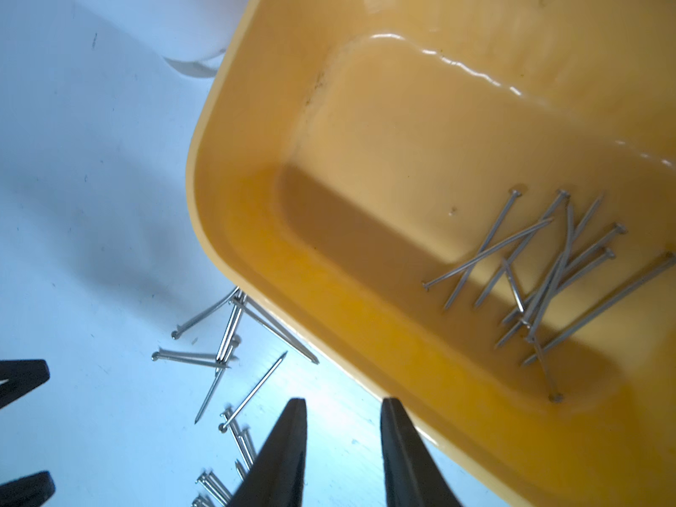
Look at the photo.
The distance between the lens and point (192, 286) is 21.8 centimeters.
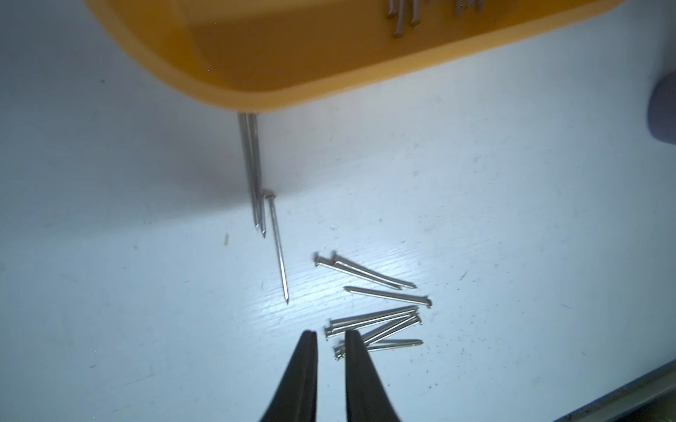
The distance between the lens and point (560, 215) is 21.1 centimeters.
